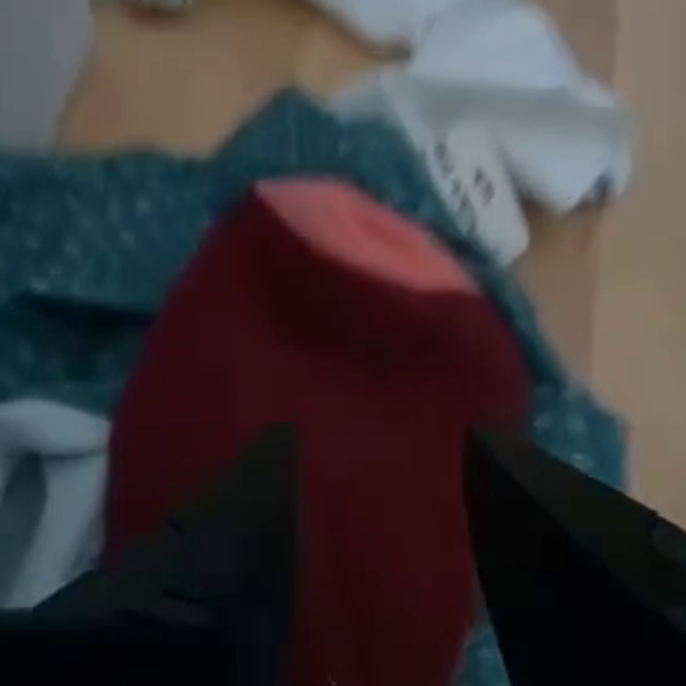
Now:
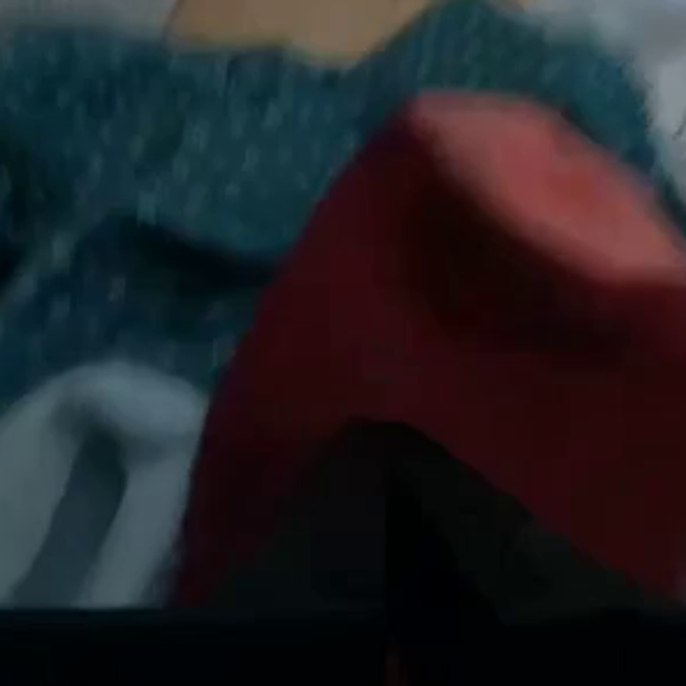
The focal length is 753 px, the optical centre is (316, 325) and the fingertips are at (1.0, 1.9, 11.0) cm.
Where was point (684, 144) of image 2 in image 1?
[483, 189]
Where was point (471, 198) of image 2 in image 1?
[305, 246]
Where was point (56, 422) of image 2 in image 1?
out of view
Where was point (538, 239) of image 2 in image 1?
[356, 271]
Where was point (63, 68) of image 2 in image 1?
out of view
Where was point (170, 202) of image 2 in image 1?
[63, 279]
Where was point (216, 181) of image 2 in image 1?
[100, 259]
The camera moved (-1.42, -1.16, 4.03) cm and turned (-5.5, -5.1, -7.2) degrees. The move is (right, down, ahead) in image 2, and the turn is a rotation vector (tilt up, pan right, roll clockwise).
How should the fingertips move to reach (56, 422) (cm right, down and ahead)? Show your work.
Same point in image 1: out of view, so can't triangulate
Estimated depth ≈ 10.4 cm
Right of the camera = (x − centre x) × depth ÷ focal length = (56 − 316) × 10.4 ÷ 753 = -3.6 cm
Down from the camera = (y − centre y) × depth ÷ focal length = (422 − 325) × 10.4 ÷ 753 = 1.3 cm
From the fingertips = (right, down, depth) − fingertips = (-3.6, 1.3, 10.4) − (1.0, 1.9, 11.0) = (-4.6, -0.6, -0.6) cm
Between the fingers? maybe
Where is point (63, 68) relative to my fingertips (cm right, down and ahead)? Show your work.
Same point in image 1: out of view, so can't triangulate
Estimated depth ≈ 13.3 cm
Right of the camera = (x − centre x) × depth ÷ focal length = (63 − 316) × 13.3 ÷ 753 = -4.5 cm
Down from the camera = (y − centre y) × depth ÷ focal length = (68 − 325) × 13.3 ÷ 753 = -4.5 cm
From the fingertips = (right, down, depth) − fingertips = (-4.5, -4.5, 13.3) − (1.0, 1.9, 11.0) = (-5.5, -6.4, 2.3) cm
Between the fingers? no
